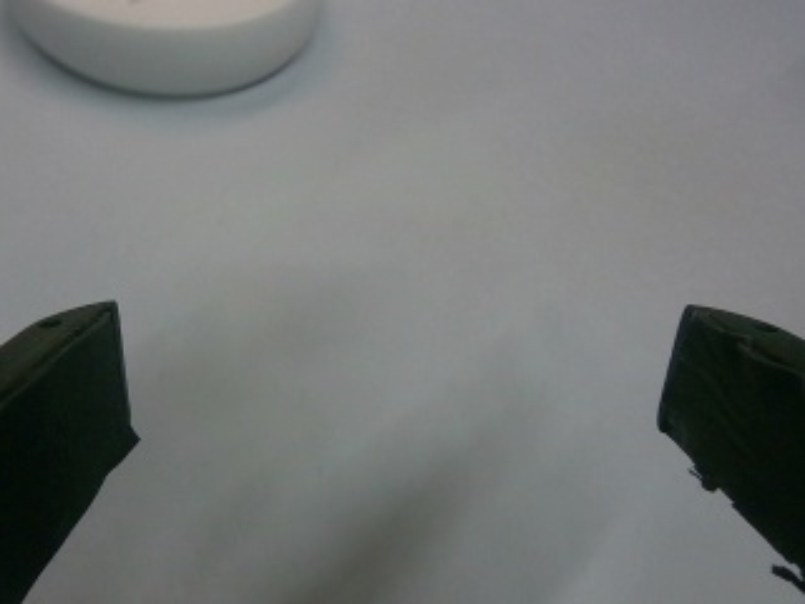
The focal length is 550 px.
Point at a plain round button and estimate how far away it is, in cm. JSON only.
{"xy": [159, 46], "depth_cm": 17.9}
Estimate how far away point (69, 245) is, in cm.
16.0
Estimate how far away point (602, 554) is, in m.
0.137
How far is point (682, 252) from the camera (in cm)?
19.6
